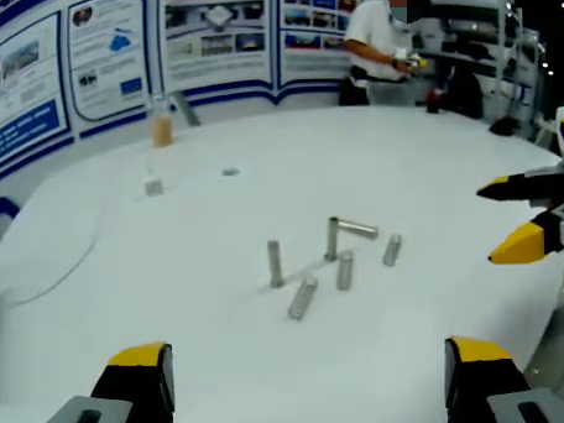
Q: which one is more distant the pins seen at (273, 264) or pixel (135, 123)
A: pixel (135, 123)
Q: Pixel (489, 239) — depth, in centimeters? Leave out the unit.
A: 32.5
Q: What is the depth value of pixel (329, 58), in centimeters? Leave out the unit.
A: 227.0
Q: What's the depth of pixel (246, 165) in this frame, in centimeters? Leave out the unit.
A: 60.5
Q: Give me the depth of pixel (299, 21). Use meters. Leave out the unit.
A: 1.953
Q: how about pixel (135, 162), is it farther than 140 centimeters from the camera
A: no
